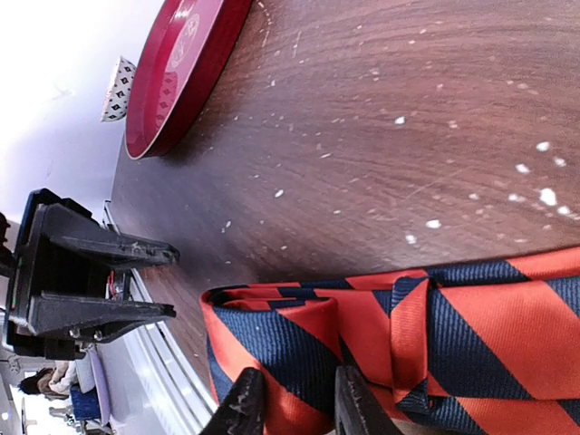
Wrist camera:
Depth estimate for the spot at (354, 256), please. 12.0 centimeters
what is distance of the spot at (550, 175) to the camera 6.9 centimeters
Where along the depth axis is the spot at (532, 192), counting from the camera? 7.3 centimeters
When you look at this photo, can you tell me which of the two, the spot at (400, 129) or the spot at (91, 293), is positioned farther away from the camera that took it? the spot at (91, 293)
The spot at (452, 121) is it farther from camera than the spot at (534, 142)? yes
Between the spot at (452, 121) and the spot at (91, 293), how far is it? 22.3 centimeters
What's the distance between the spot at (400, 129) and the spot at (550, 175)? 5.8 centimeters
